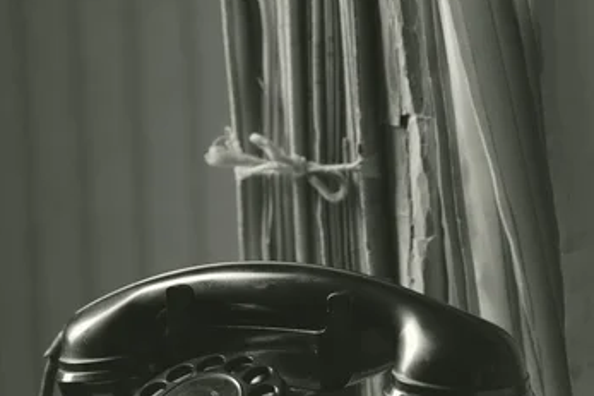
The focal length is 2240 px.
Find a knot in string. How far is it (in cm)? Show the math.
Position in the image: (285, 163)
Opposite edges: (209, 148), (375, 175)
Size in the image = √((375 - 209)² + (175 - 148)²) = 168 px
Real size ≈ 9.1 cm
Distance = focal length · real size / size in the image = 2240 · 9.1 / 168 = 121.3 cm
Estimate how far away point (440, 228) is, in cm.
118.1
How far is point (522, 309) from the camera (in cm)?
115.0
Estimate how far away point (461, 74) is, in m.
1.15
